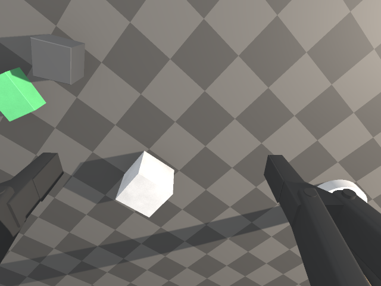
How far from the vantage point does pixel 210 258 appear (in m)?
0.44

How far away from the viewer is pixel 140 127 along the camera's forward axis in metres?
0.30

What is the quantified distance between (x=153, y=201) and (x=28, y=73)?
0.21 meters

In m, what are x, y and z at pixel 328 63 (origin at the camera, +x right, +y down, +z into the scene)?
(0.159, -0.092, 0.269)

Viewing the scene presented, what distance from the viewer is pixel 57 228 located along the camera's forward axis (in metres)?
0.39

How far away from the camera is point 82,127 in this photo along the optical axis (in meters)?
0.30

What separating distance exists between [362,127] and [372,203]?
0.15 metres

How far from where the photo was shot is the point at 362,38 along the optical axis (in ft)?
0.84

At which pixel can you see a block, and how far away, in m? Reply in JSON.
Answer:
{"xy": [57, 58], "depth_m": 0.224}

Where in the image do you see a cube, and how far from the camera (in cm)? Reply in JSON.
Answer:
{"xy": [146, 185], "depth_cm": 28.3}

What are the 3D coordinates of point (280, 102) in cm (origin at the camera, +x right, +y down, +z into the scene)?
(11.2, -5.0, 29.1)

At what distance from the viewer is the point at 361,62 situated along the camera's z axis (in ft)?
0.89

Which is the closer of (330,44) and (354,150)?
(330,44)

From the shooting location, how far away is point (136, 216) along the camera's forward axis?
14.91 inches

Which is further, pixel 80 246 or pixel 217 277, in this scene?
pixel 217 277

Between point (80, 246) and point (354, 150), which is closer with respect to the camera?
point (354, 150)

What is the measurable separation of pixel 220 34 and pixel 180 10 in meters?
0.05

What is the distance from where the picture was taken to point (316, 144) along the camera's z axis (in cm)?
32.2

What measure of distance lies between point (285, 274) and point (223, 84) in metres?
0.41
